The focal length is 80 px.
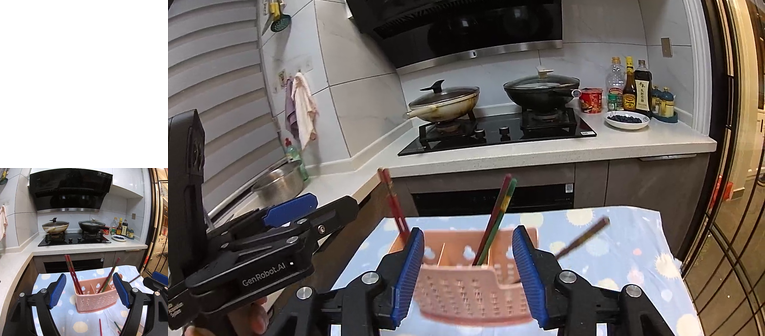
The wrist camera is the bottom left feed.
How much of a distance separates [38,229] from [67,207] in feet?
1.765

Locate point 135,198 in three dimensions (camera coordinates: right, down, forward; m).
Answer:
(0.777, -0.832, 0.869)

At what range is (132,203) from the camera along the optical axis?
0.970 m

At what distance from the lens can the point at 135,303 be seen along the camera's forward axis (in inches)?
2.20

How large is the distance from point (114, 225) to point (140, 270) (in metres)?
0.818

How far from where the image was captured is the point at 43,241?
82.1cm

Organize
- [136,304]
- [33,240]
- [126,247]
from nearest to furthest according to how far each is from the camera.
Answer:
1. [136,304]
2. [126,247]
3. [33,240]

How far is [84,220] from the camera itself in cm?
114.9

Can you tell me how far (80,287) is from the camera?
0.255 m

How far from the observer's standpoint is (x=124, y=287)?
8.2cm

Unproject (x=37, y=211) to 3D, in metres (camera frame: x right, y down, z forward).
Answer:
(-0.655, -0.552, 0.912)

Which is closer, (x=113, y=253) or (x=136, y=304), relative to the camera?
(x=136, y=304)

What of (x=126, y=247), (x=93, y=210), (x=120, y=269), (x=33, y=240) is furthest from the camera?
(x=93, y=210)

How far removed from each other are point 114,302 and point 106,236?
89.8 cm

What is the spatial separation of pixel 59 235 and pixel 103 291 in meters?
0.822

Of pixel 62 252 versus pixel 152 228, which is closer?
pixel 62 252

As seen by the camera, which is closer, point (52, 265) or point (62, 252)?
point (62, 252)

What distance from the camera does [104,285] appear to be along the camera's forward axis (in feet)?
0.932

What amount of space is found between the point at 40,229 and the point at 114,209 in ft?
3.942

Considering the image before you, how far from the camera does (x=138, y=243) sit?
0.883 meters

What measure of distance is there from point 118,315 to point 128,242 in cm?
84.3

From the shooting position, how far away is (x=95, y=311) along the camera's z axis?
0.276 metres

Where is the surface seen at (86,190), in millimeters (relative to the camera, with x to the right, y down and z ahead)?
(18, -682, 731)
